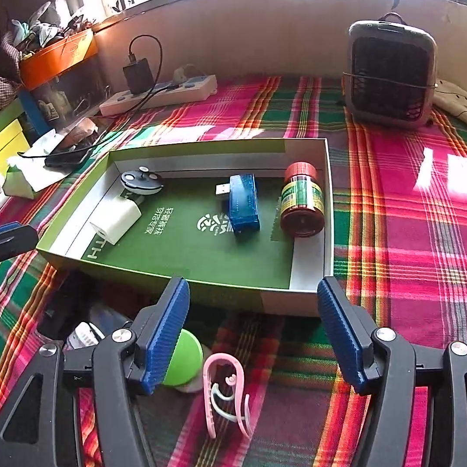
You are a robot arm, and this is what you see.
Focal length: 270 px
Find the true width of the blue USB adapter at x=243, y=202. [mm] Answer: 23 millimetres
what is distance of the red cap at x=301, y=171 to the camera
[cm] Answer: 20.6 centimetres
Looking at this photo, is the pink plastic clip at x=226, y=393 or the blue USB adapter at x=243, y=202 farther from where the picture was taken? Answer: The blue USB adapter
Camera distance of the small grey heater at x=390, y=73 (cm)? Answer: 25.4 centimetres
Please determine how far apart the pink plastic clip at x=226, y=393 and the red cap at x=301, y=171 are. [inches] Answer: 6.5 inches
